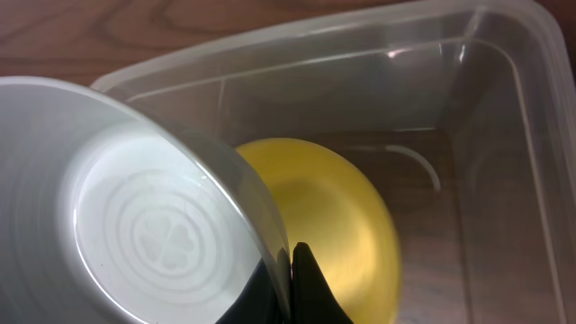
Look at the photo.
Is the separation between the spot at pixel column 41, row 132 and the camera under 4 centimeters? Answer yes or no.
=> no
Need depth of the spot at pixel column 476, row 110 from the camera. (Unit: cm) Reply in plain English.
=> Along the camera's viewing axis, the spot at pixel column 476, row 110 is 16.8 centimeters out.
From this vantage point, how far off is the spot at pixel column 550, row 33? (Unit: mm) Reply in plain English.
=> The spot at pixel column 550, row 33 is at a depth of 160 millimeters.
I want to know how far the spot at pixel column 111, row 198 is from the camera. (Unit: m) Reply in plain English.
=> Looking through the camera, the spot at pixel column 111, row 198 is about 0.102 meters away.
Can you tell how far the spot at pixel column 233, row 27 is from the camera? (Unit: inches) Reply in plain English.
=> In this image, the depth of the spot at pixel column 233, row 27 is roughly 9.5 inches.
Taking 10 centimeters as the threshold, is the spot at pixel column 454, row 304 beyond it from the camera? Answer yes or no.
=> yes
